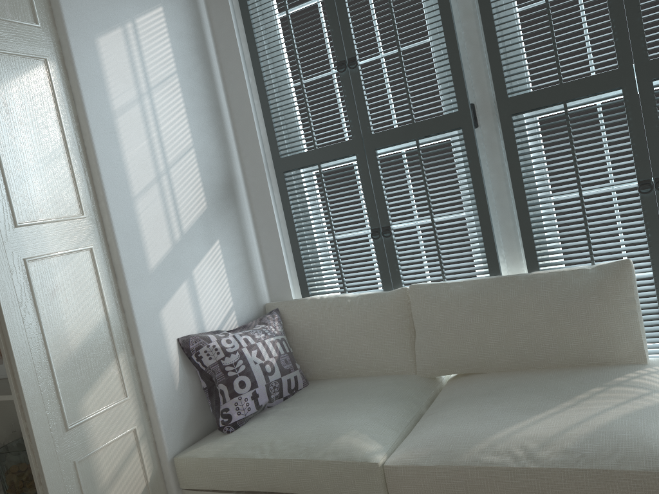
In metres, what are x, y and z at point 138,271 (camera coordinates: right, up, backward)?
(-0.65, -0.08, -1.94)

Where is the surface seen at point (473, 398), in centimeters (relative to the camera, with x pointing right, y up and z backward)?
(46, -49, -183)

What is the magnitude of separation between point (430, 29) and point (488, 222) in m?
0.73

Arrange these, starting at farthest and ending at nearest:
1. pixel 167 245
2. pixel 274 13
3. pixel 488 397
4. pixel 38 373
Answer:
1. pixel 274 13
2. pixel 167 245
3. pixel 488 397
4. pixel 38 373

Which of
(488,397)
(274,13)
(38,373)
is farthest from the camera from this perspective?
(274,13)

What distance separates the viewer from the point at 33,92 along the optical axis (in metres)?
1.73

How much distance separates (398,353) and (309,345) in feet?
1.26

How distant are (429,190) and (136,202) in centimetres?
107

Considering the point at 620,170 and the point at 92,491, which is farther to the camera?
the point at 620,170

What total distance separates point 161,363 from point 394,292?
0.90 meters

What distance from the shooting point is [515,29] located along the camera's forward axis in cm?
201

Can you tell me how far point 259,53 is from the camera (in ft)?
7.92

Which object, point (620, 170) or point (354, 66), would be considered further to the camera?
point (354, 66)

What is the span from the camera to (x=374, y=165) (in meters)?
2.25

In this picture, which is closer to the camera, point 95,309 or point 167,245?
point 95,309

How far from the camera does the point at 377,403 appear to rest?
193cm

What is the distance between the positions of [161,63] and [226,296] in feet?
3.11

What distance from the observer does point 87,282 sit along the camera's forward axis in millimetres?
1803

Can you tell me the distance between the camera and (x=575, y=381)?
1.77 metres

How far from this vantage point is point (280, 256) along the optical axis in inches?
100

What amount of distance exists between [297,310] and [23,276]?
111cm

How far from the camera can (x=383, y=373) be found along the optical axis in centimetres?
221

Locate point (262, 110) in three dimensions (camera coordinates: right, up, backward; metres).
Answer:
(-0.29, 0.59, -2.44)
